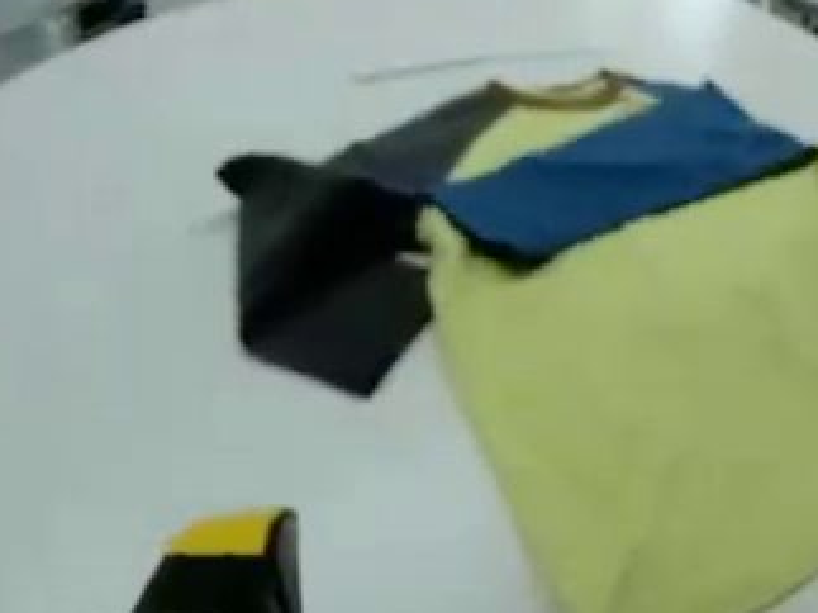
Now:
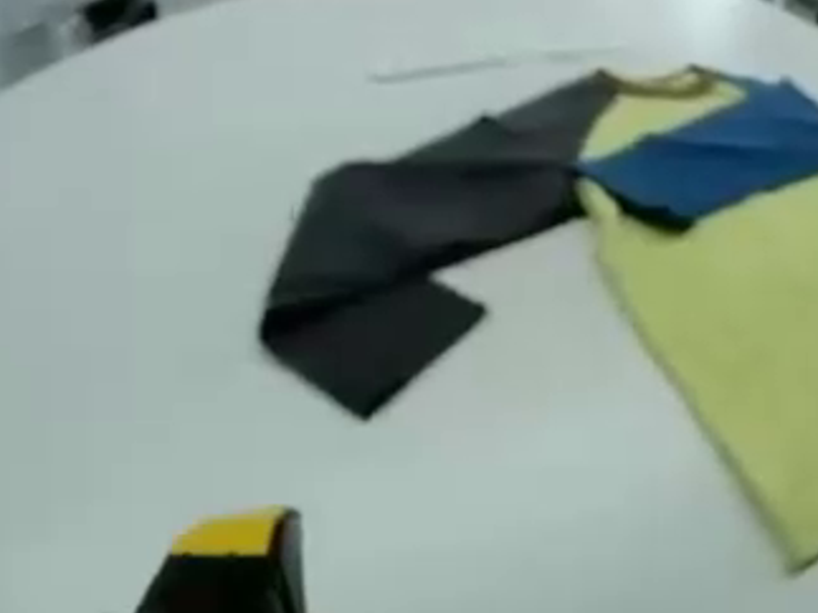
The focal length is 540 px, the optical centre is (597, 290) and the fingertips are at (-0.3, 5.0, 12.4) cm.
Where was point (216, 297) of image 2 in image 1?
[196, 297]
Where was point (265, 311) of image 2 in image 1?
[242, 308]
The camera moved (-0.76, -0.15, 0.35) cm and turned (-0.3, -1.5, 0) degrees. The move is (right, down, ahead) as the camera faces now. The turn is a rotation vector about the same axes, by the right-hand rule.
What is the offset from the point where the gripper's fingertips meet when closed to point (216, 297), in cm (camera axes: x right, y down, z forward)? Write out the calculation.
Match in image 1: (196, 297)
Lens distortion: too large to triangulate
Estimated depth ≈ 25.2 cm
Right of the camera ≈ -21.8 cm
Down from the camera ≈ 0.4 cm
From the fingertips = (right, down, depth) - fingertips = (-21.8, 0.4, 25.2) - (-0.3, 5.0, 12.4) = (-21.5, -4.6, 12.8) cm
Would the fingertips close on that exact spot? no
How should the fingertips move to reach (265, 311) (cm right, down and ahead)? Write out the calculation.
Match in image 1: (242, 308)
Lens distortion: too large to triangulate
Estimated depth ≈ 23.9 cm
Right of the camera ≈ -17.0 cm
Down from the camera ≈ 1.1 cm
From the fingertips = (right, down, depth) - fingertips = (-17.0, 1.1, 23.9) - (-0.3, 5.0, 12.4) = (-16.7, -3.9, 11.5) cm
Would the fingertips close on that exact spot? no
